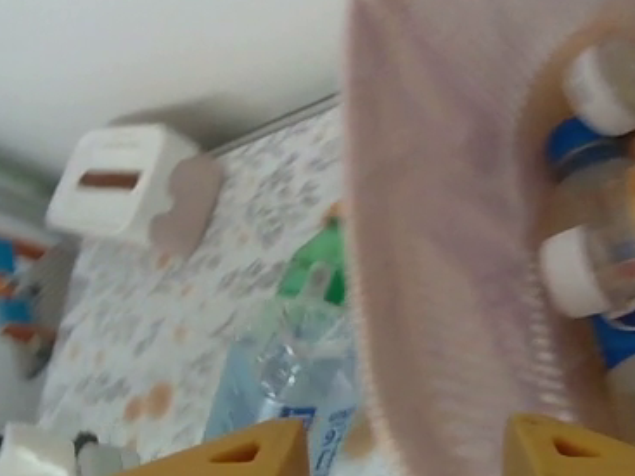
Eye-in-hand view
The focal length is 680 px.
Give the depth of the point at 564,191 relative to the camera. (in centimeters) That's 27.1 cm.
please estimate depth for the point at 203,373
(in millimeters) 685 mm, roughly.
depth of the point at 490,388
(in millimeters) I'd say 189 mm.
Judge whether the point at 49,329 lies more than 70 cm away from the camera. yes
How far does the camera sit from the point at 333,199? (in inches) Roughly 25.5 in from the viewpoint.
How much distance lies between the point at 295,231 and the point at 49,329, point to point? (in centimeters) They're about 47.8 cm apart.
